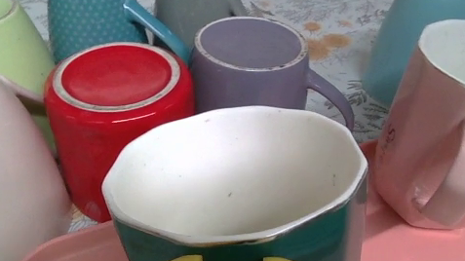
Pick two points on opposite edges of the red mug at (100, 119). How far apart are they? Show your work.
Physical span ≈ 9.1 cm
Edge pixels: (62, 168), (158, 47)
Span in pixels = √((158 − 62)² + (168 − 47)²) = 154 px
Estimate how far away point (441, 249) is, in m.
0.232
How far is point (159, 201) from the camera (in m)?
0.131
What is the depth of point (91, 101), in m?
0.194
